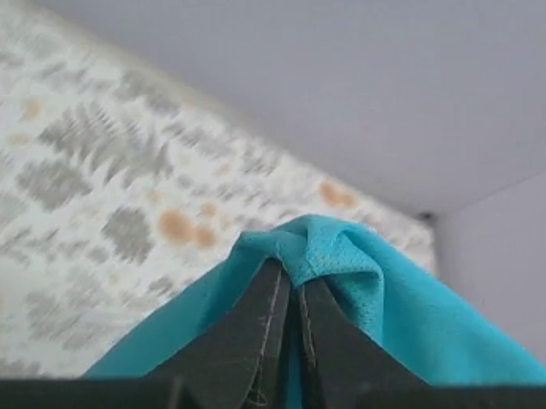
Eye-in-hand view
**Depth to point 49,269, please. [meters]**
About 0.575 meters.

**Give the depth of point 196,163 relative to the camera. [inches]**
About 29.6 inches.

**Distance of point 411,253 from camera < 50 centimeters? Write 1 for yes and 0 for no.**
0

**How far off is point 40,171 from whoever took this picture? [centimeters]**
About 60.8 centimeters.

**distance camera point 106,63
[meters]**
About 0.718 meters.

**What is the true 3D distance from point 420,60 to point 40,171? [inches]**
About 18.1 inches.

